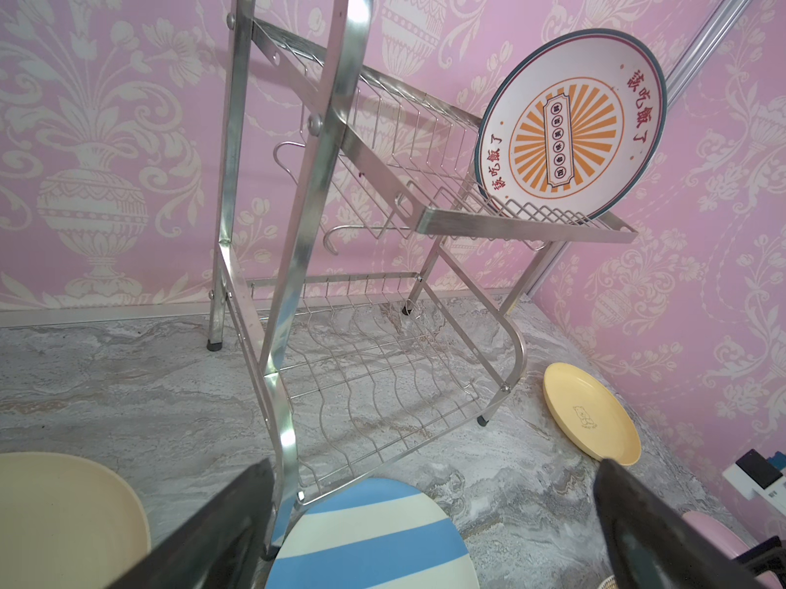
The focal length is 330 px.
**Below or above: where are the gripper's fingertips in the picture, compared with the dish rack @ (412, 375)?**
In the picture, the gripper's fingertips are below the dish rack @ (412, 375).

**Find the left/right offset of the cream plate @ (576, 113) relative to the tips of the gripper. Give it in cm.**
It's 16.2 centimetres right.

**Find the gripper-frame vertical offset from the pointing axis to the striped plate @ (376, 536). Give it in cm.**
The gripper should go 27.2 centimetres down.

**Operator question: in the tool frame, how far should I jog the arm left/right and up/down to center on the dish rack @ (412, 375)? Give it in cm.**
It's 2.8 centimetres left and 26.1 centimetres down.

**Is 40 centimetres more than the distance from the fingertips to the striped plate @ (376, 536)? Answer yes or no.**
yes

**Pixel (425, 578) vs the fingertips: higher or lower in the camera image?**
In the camera image, pixel (425, 578) appears lower than the fingertips.

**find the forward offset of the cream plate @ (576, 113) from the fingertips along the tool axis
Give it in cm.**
About 34.2 centimetres along the axis.

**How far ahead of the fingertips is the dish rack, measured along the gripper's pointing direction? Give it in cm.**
34.9 centimetres or so.

